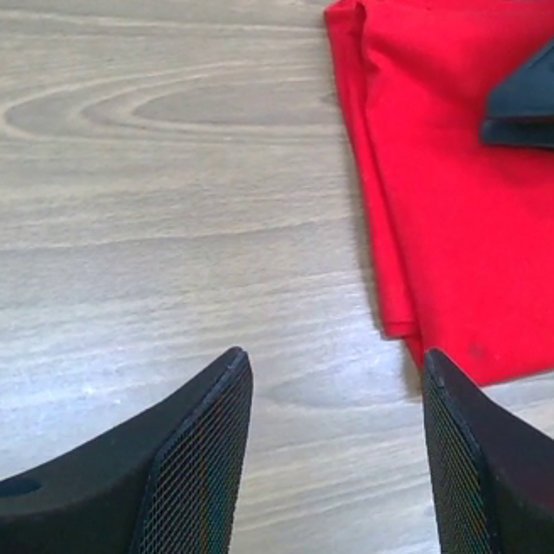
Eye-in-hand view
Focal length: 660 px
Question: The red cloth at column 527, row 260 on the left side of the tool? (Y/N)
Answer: N

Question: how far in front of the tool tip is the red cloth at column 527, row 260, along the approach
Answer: 14.9 centimeters

